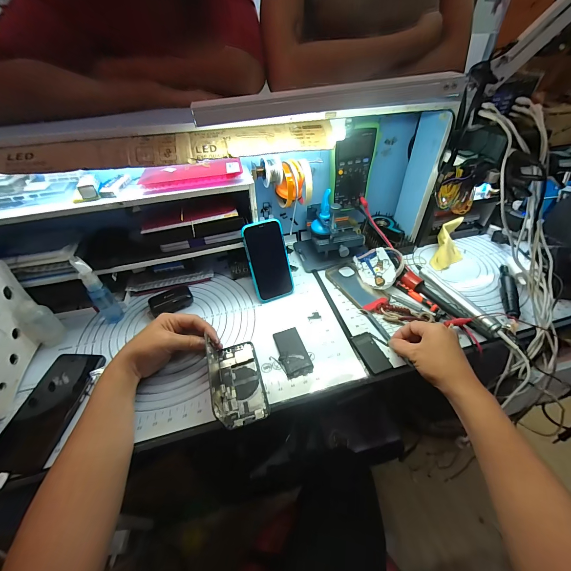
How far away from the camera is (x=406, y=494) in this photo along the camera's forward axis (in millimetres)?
894

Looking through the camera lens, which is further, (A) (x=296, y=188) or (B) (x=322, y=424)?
(B) (x=322, y=424)

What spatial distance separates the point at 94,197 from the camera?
0.426 metres

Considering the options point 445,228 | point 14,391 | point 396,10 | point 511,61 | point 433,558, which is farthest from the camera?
point 433,558

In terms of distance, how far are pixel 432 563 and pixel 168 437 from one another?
0.948 meters

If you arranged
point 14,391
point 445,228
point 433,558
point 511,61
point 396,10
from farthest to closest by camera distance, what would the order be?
point 433,558
point 445,228
point 396,10
point 14,391
point 511,61

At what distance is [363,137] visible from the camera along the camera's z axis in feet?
1.657

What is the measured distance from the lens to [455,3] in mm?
485

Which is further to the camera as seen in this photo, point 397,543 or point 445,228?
point 397,543

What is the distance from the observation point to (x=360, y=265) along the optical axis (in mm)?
589

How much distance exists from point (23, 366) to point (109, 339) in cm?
11.4

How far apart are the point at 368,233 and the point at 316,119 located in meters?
0.301

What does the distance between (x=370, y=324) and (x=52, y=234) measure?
0.565m

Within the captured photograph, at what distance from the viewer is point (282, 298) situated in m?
0.545

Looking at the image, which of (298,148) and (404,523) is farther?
(404,523)

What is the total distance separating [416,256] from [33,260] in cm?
73.8

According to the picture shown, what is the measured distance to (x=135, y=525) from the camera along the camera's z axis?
26.13 inches

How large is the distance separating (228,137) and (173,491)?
0.725 m

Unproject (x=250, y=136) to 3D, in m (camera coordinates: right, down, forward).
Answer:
(-0.049, -0.209, 0.389)

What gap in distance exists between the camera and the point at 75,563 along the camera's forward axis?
0.260m

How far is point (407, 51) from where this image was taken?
46.0 centimetres

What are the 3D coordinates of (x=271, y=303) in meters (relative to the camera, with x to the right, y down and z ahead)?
(-0.026, 0.035, 0.538)

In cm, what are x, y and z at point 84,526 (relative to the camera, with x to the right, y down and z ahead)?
(-19.5, 23.5, 27.6)
